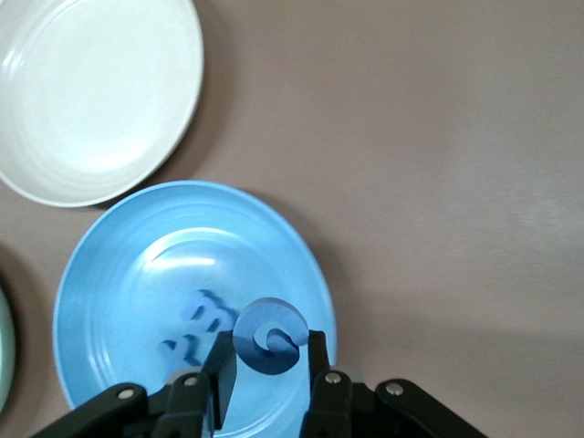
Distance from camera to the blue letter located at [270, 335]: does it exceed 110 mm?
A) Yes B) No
A)
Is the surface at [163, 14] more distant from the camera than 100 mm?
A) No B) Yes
B)
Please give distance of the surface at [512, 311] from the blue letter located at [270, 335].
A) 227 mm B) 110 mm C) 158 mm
C)
